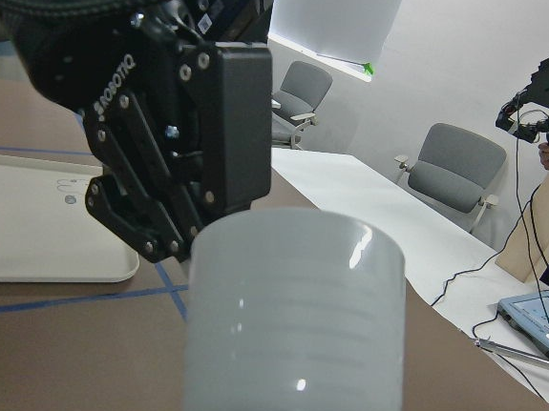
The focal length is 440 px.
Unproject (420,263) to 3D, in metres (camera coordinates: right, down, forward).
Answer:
(0.361, 0.144, 1.087)

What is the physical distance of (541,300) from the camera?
3.354 feet

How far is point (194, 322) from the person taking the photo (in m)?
0.145

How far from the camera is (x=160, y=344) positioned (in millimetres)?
477

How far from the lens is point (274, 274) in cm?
13.0

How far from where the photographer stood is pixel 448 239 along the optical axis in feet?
4.207

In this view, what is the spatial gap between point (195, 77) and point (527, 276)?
1223 mm

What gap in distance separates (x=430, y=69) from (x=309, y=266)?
2986 mm

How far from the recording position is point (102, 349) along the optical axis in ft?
1.475

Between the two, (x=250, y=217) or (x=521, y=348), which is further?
(x=521, y=348)

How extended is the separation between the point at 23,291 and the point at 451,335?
57.3 cm

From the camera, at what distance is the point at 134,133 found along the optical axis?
0.723ft

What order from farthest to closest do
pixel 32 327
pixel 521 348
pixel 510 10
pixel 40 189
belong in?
pixel 510 10, pixel 521 348, pixel 40 189, pixel 32 327

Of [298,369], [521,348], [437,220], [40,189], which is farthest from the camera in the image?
[437,220]

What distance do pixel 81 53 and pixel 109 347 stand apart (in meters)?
0.328

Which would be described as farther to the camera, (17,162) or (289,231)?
(17,162)

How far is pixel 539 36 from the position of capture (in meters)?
2.278

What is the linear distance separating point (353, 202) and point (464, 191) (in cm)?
141.1

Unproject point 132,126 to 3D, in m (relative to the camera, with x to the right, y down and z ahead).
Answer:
(-0.071, -0.039, 0.220)

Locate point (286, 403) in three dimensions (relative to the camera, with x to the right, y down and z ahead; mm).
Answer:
(3, 54, 120)

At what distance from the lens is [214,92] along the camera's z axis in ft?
0.620

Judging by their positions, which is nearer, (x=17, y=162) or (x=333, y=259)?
(x=333, y=259)
